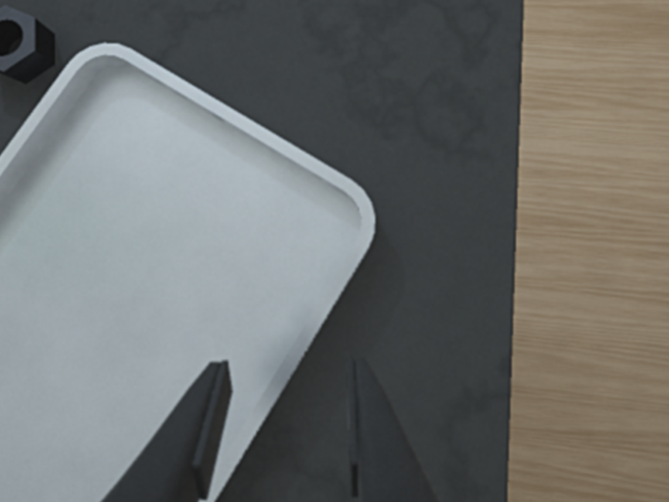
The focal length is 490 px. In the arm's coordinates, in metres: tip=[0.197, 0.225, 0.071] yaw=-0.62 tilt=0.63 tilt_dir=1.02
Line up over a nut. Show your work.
Nut: pixel (3, 37)
Spot straight below the gripper: (323, 334)
Error right in the picture ≈ -0.169 m
Error up in the picture ≈ 0.157 m
Picture right, in the arm's axes = (cos(yaw), sin(yaw)) = (cos(-0.62), sin(-0.62)) = (0.814, -0.581)
Picture up, in the arm's axes = (-sin(yaw), cos(yaw)) = (0.581, 0.814)
Move = error right · picture right + error up · picture up = -0.169 · (0.814, -0.581) + 0.157 · (0.581, 0.814) = (-0.046, 0.226) m
New position = tip + move = (0.197, 0.225) + (-0.046, 0.226) = (0.151, 0.451) m
Distance to move = √((-0.046)² + 0.226²) = 0.231 m
Lined up already (within 0.02 m)? 0.231 ≥ 0.02, so no
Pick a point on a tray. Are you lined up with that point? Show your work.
Tray: pixel (122, 299)
Spot straight below the gripper: (323, 334)
Error right in the picture ≈ -0.098 m
Error up in the picture ≈ 0.019 m
Picture right, in the arm's axes = (cos(yaw), sin(yaw)) = (cos(-0.62), sin(-0.62)) = (0.814, -0.581)
Picture up, in the arm's axes = (-sin(yaw), cos(yaw)) = (0.581, 0.814)
Move = error right · picture right + error up · picture up = -0.098 · (0.814, -0.581) + 0.019 · (0.581, 0.814) = (-0.069, 0.072) m
New position = tip + move = (0.197, 0.225) + (-0.069, 0.072) = (0.128, 0.297) m
Distance to move = √((-0.069)² + 0.072²) = 0.100 m
Lined up (within 0.02 m)? 0.100 ≥ 0.02, so no
